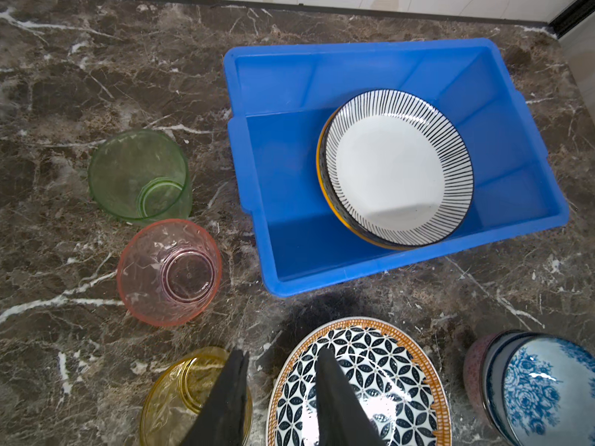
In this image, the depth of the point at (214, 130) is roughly 33.6 cm.
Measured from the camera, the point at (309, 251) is 32.3 cm away.
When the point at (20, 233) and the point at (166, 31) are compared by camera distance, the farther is the point at (166, 31).
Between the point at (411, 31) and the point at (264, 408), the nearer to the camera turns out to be the point at (264, 408).
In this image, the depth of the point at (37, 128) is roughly 28.3 cm.
